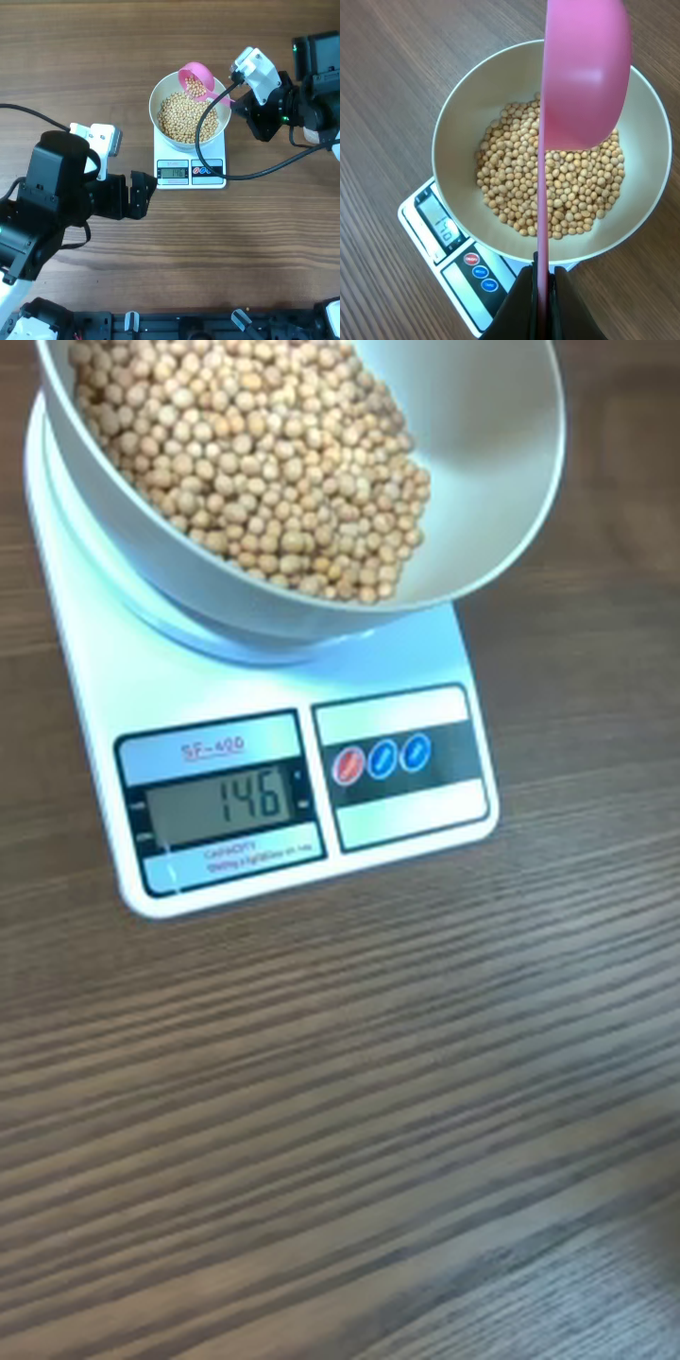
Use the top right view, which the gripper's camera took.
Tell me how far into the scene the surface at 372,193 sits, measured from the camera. ~13.5 inches.
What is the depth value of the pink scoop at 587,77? ~4.1 inches.
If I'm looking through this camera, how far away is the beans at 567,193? ~9.7 inches.
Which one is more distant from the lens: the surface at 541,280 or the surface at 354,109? The surface at 354,109.
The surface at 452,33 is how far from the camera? ~15.2 inches.
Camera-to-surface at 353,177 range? ~13.9 inches.
